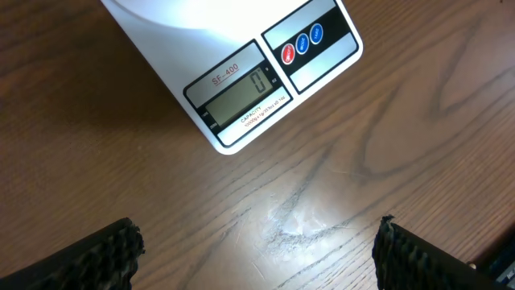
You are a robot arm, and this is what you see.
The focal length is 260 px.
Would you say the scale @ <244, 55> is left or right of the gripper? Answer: Should be left.
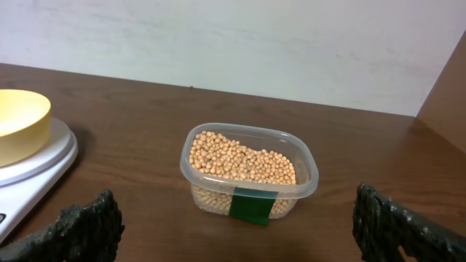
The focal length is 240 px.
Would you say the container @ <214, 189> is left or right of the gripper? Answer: Should be left.
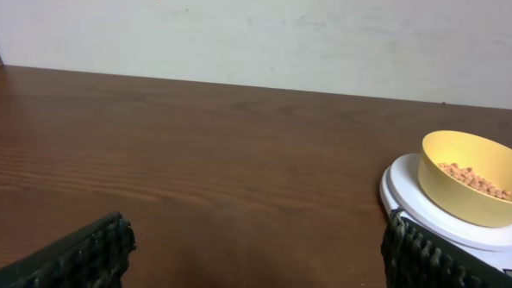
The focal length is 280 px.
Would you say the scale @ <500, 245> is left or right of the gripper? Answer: Should be right.
